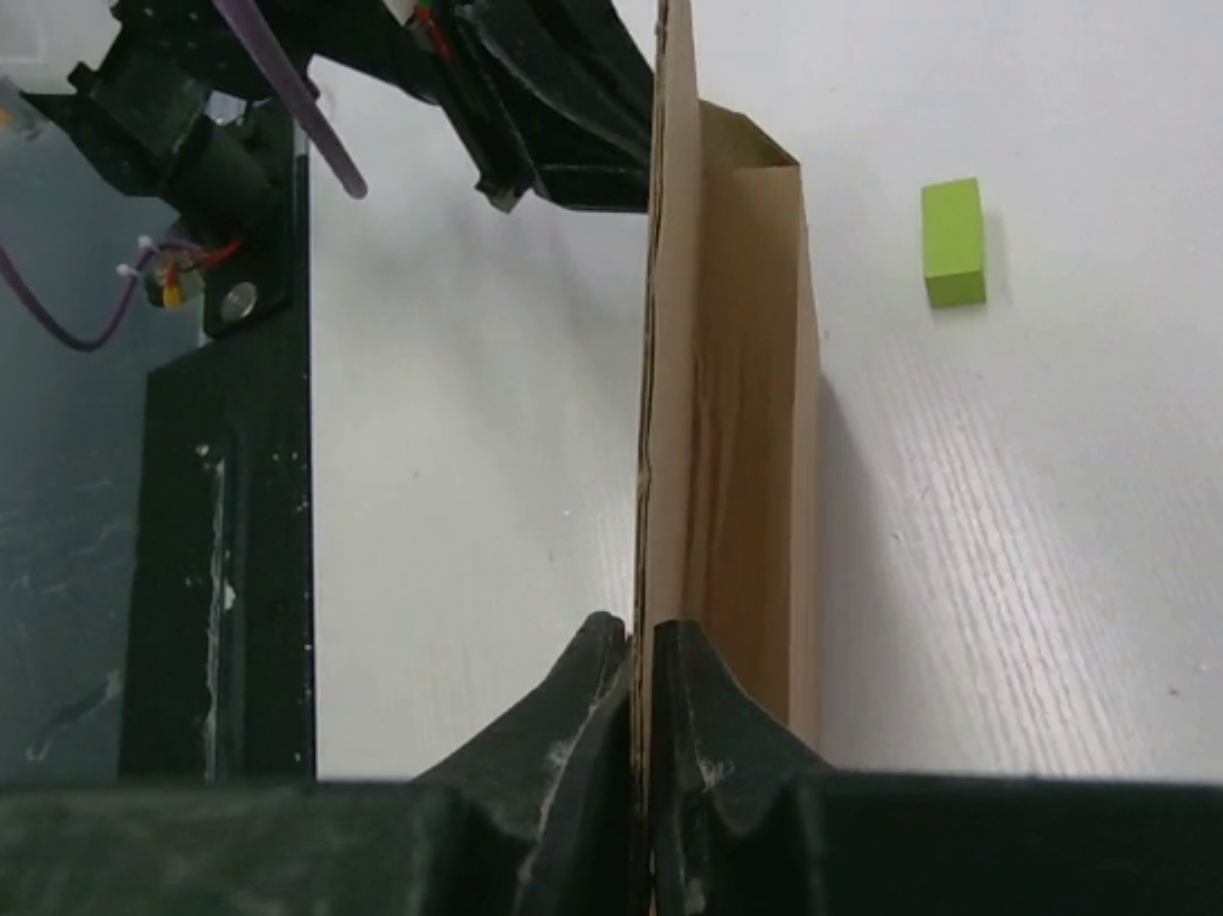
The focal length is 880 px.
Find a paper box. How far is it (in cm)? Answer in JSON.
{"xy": [726, 527], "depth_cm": 21.7}
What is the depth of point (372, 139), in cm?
60.0
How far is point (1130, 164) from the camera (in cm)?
38.8
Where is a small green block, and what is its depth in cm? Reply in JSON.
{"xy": [950, 202], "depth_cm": 38.8}
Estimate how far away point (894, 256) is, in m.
0.417
